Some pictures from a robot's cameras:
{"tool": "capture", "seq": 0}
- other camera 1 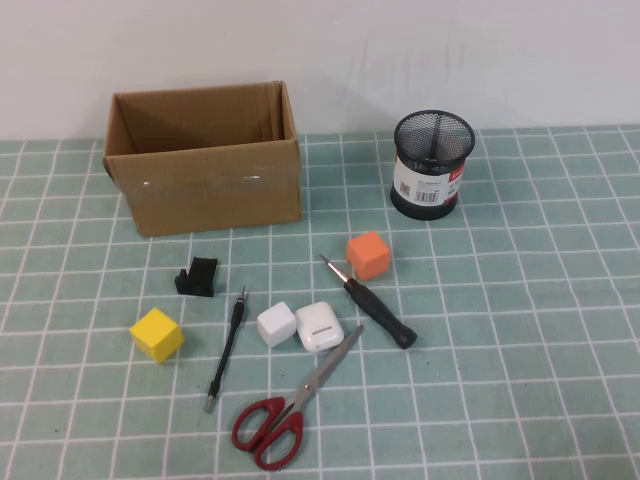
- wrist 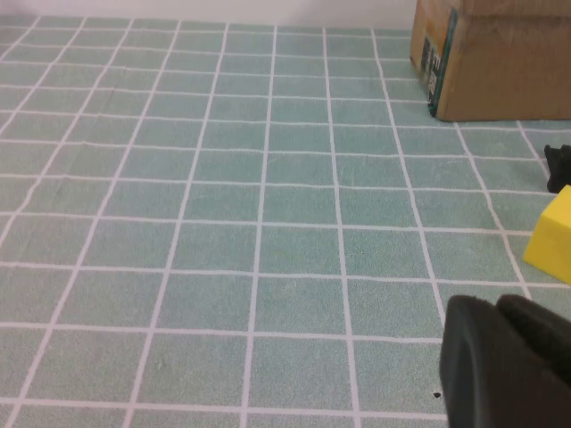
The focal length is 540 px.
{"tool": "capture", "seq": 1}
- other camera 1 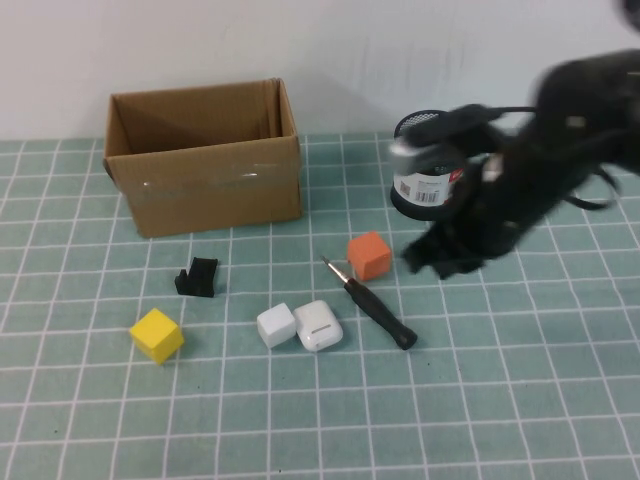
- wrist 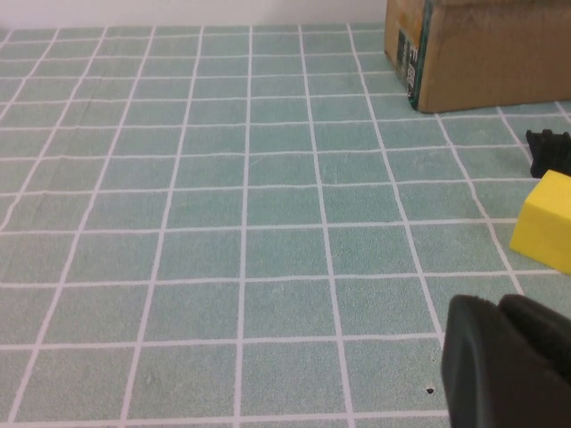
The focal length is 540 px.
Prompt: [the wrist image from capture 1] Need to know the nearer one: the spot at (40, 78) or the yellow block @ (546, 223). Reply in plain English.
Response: The spot at (40, 78) and the yellow block @ (546, 223) differ in depth, and the closer of them is the yellow block @ (546, 223).

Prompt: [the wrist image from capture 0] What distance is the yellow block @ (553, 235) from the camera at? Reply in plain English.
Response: The camera sees the yellow block @ (553, 235) at a depth of 286mm.

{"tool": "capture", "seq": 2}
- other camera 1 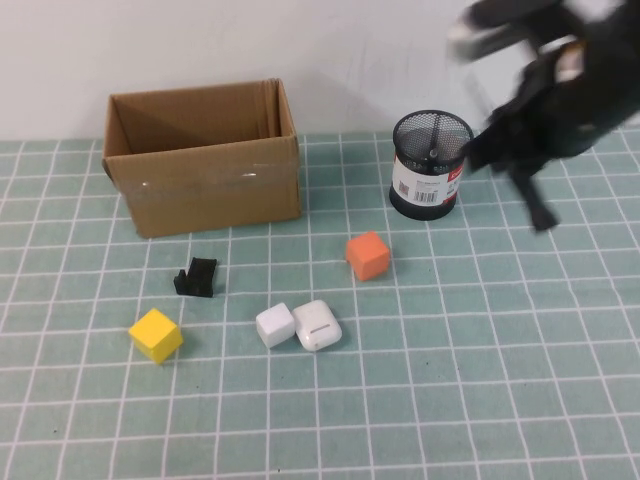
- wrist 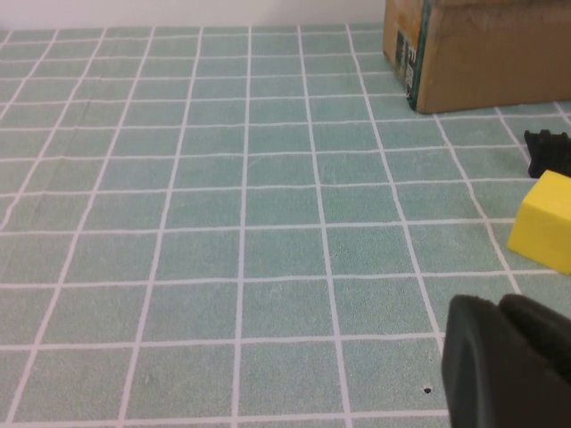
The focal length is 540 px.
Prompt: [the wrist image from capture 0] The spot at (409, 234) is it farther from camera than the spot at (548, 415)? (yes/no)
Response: Yes

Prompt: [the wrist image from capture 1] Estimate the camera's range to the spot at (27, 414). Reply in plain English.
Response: From where the picture was taken, the spot at (27, 414) is about 235mm away.

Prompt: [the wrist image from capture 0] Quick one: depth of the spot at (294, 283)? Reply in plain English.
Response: The spot at (294, 283) is at a depth of 290mm.

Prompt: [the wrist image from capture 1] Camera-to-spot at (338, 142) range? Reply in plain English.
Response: The spot at (338, 142) sits 388mm from the camera.

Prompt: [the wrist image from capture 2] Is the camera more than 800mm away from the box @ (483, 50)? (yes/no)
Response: No

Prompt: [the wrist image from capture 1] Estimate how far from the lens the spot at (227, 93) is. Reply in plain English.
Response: From where the picture was taken, the spot at (227, 93) is about 443mm away.

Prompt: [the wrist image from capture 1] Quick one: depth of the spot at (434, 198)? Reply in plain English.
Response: From where the picture was taken, the spot at (434, 198) is about 340mm away.

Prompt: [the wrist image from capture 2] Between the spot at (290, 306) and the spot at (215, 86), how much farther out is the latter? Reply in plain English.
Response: The difference in camera distance, the spot at (215, 86) minus the spot at (290, 306), is 176mm.

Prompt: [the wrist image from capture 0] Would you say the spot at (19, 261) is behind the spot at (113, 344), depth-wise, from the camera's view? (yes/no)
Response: Yes

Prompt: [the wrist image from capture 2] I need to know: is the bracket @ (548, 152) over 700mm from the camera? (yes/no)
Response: No

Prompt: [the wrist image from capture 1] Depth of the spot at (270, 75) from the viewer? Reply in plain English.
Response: Along the camera's viewing axis, the spot at (270, 75) is 464mm out.

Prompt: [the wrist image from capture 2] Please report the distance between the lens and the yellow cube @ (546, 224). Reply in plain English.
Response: The camera sees the yellow cube @ (546, 224) at a depth of 282mm.

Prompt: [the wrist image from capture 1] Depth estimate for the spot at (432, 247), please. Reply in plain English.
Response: The spot at (432, 247) is at a depth of 308mm.

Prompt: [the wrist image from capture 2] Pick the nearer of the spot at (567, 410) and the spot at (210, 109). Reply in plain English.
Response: For the spot at (567, 410) versus the spot at (210, 109), closer to the camera is the spot at (567, 410).

